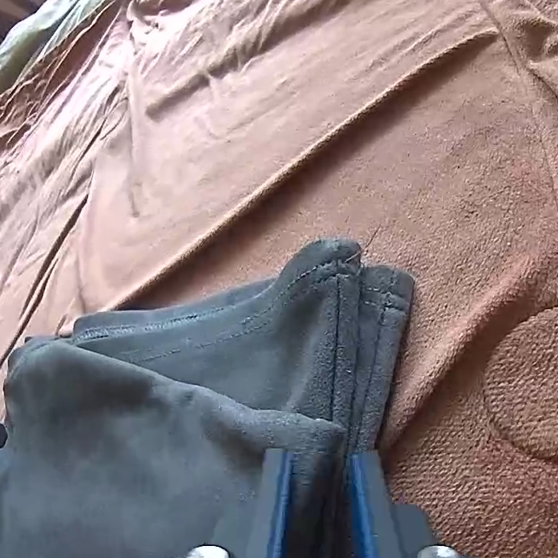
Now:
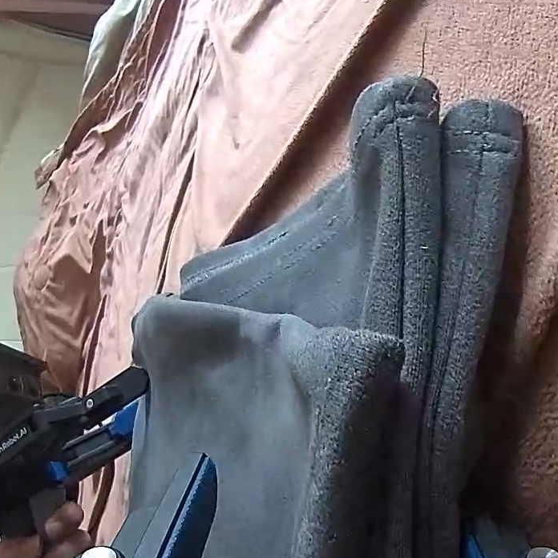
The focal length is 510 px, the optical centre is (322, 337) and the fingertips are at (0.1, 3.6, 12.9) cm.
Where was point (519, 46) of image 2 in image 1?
[420, 225]
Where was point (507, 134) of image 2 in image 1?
[403, 296]
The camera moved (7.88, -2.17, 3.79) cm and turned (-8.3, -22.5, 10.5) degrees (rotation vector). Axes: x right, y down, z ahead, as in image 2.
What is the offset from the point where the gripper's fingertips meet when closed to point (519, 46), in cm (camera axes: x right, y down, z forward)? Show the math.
Match in image 1: (420, 225)
Lens distortion: too large to triangulate
Depth by eye: about 11.4 cm
Right of the camera: about 5.4 cm
Down from the camera: about -7.9 cm
Offset = (right, down, depth) - fingertips = (5.4, -7.9, 11.4) - (0.1, 3.6, 12.9) = (5.3, -11.5, -1.5) cm
Between the fingers? no
